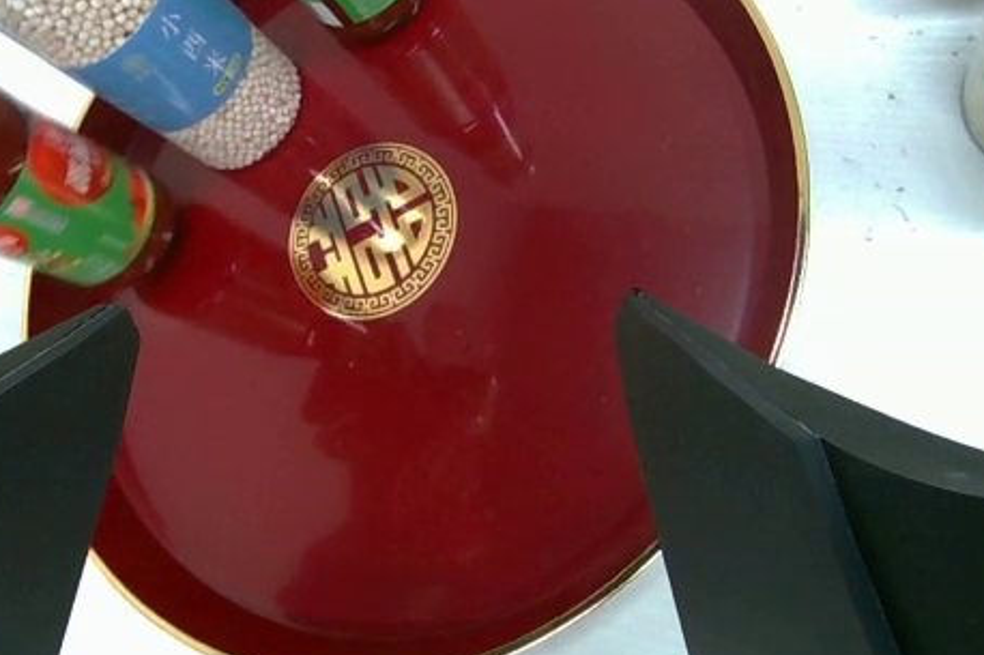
the red plate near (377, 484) forward offset from the fingertips along the tool axis	0.03 m
